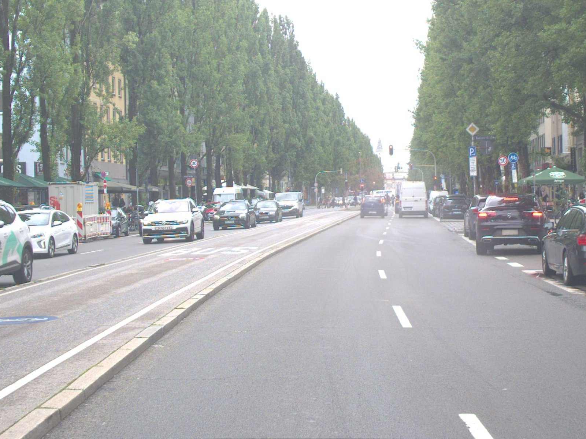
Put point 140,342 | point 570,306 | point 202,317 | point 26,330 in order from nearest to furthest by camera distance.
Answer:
1. point 140,342
2. point 26,330
3. point 202,317
4. point 570,306

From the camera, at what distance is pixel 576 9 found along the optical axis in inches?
1452

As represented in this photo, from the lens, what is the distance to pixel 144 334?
1302cm

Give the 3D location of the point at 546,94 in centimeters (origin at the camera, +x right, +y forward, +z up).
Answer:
(1018, 5041, 501)

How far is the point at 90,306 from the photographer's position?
55.3ft

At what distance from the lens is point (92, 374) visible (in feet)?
33.6

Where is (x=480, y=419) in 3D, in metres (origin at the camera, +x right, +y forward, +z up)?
(1.30, 8.69, -1.38)

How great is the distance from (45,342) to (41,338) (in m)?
0.44

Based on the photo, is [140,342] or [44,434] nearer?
[44,434]

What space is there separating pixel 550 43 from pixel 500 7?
6.98 ft

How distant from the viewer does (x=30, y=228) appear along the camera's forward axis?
2391 cm

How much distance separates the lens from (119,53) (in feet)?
244

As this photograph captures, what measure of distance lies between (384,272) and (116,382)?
15270mm

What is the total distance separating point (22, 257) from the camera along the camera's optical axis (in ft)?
76.2

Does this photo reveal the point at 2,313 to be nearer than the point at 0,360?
No

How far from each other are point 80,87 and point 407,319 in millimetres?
53369

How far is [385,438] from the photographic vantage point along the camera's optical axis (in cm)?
801

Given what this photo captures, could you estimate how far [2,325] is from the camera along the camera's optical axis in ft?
48.5

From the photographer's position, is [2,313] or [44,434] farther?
[2,313]

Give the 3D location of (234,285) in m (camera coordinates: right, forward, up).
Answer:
(-0.99, 21.08, -1.10)

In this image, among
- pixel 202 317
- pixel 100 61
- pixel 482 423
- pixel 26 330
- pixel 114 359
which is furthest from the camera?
pixel 100 61

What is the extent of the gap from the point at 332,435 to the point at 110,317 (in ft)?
24.5

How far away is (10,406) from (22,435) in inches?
38.9
